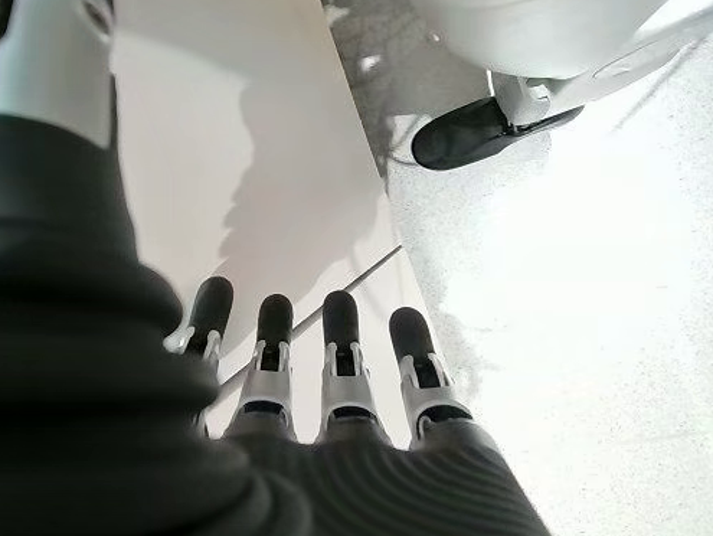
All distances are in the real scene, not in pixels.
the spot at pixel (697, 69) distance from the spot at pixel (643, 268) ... 208mm
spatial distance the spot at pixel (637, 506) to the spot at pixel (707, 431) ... 116mm
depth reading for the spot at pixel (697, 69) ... 500mm
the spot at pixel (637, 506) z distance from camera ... 612mm
